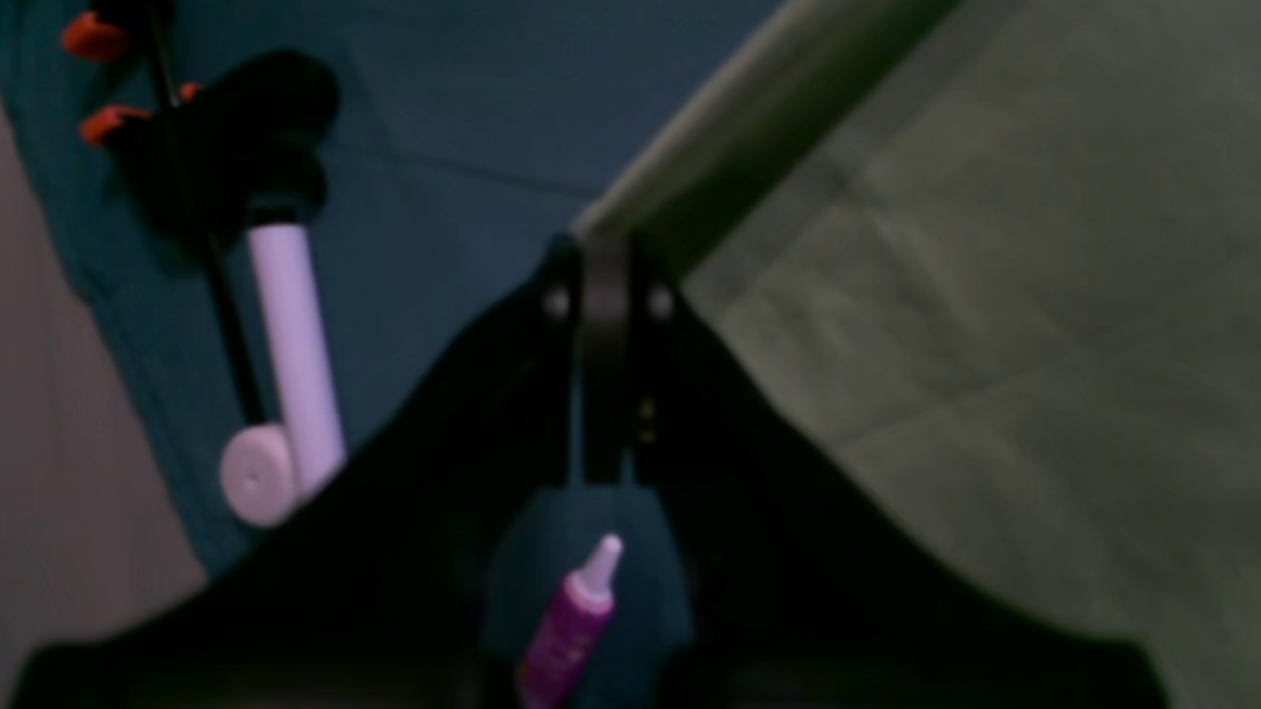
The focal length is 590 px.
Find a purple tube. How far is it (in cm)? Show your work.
Position in the image: (573, 621)
Edge pixels: (547, 609), (599, 636)
Apparent span = √((599 − 547)² + (636 − 609)²) = 59 px
Physical span ≈ 1.6 cm
Distance from the camera = focal length × physical span / apparent span = 590 × 1.6 / 59 = 16.0 cm
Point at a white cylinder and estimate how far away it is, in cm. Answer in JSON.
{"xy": [291, 352], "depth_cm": 18.2}
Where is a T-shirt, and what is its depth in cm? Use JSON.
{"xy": [980, 254], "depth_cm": 12.0}
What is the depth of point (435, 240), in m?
0.175
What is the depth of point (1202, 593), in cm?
10.9
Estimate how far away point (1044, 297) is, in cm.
11.6
